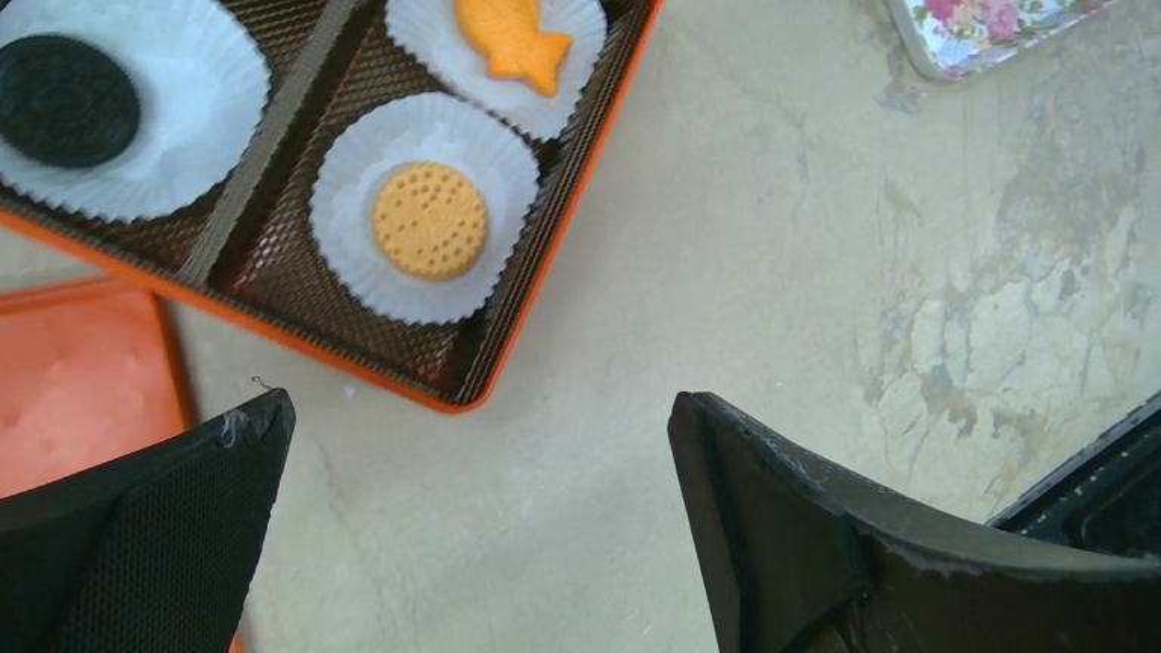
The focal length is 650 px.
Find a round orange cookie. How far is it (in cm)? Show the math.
Position in the image: (428, 206)
Opposite edges: (430, 162), (430, 278)
Apparent size = 278 − 162 = 116 px
Real size ≈ 4.8 cm
Distance from the camera = focal length × real size / apparent size = 650 × 4.8 / 116 = 26.9 cm
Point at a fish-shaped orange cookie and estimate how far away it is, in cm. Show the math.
Position in the image: (495, 3)
Opposite edges: (482, 55), (538, 7)
Apparent size = √((538 − 482)² + (55 − 7)²) = 74 px
Real size ≈ 3.3 cm
Distance from the camera = focal length × real size / apparent size = 650 × 3.3 / 74 = 29.0 cm
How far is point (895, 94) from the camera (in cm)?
36.8
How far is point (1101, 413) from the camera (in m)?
0.405
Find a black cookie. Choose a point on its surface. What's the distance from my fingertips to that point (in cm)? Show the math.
Where the fingertips would meet: at (495, 406), depth ≈ 14.8 cm
Black cookie: at (64, 105), depth ≈ 22.0 cm
Ahead = object depth − fingertip depth = 22.0 − 14.8 = 7.2 cm
Right of the fingertips ≈ -15.2 cm
Down from the fingertips ≈ -9.1 cm
Distance = √(ahead² + right² + down²) = √(7.2² + (-15.2)² + (-9.1)²) = 19.1 cm
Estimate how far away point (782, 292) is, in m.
0.336
